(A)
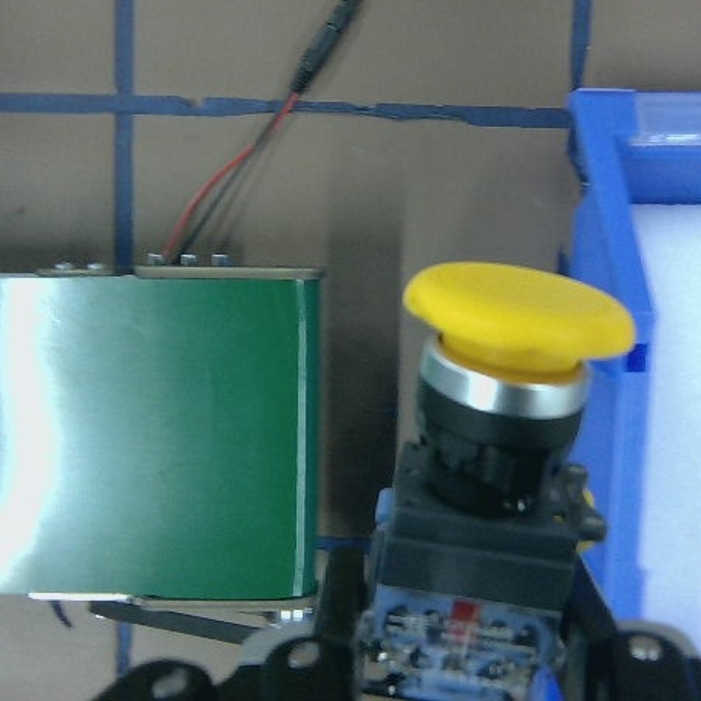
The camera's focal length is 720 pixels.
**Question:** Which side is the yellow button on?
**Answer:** Right.

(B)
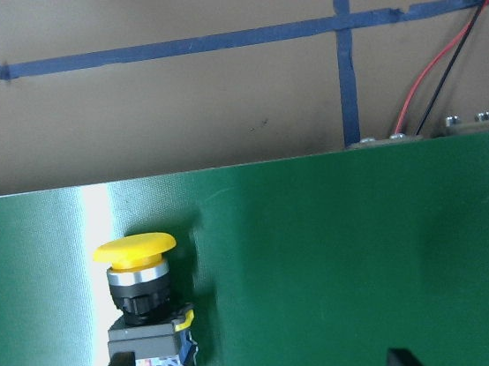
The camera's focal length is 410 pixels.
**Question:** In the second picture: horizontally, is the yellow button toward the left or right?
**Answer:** Left.

